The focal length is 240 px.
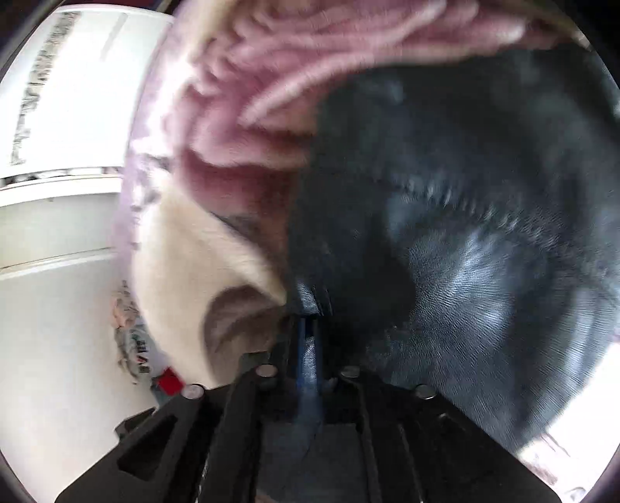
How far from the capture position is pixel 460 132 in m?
0.088

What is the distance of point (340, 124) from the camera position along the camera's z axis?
0.409ft

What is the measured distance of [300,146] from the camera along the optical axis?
15.4 centimetres

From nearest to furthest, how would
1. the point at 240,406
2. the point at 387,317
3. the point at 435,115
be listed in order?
the point at 240,406 < the point at 435,115 < the point at 387,317

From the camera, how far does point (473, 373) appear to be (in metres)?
0.103

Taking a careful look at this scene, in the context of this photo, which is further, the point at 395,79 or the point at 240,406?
the point at 395,79

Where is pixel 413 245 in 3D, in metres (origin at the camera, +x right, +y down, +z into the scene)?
(0.054, -0.007, 0.118)

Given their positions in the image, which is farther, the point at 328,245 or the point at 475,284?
the point at 328,245

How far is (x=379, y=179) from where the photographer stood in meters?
0.120

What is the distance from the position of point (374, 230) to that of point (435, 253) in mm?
36

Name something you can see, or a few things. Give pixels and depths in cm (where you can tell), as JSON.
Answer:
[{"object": "white cabinet", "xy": [58, 155]}, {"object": "jacket", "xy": [484, 240], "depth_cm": 9.6}]

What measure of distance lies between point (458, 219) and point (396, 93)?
7.5 cm

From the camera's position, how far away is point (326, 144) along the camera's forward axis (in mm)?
133

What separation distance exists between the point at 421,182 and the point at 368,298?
0.236ft

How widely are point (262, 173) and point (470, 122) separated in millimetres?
146

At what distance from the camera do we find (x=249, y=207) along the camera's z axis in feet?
0.582

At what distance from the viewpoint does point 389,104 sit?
10.4 centimetres

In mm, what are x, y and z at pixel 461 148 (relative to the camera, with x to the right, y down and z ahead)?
(73, -53, 89)
